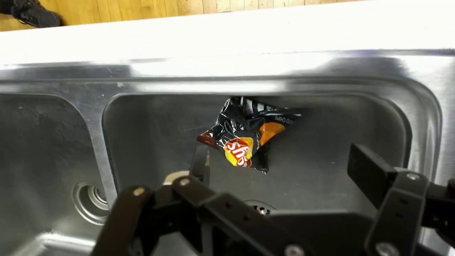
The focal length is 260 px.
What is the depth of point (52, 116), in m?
0.538
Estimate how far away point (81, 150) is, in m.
0.549
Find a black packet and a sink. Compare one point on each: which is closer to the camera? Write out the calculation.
Black packet: at (246, 132), depth ≈ 38.4 cm
Sink: at (320, 87), depth ≈ 25.2 cm
Depths: 25.2 < 38.4
Closer: sink
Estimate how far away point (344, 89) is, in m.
0.247
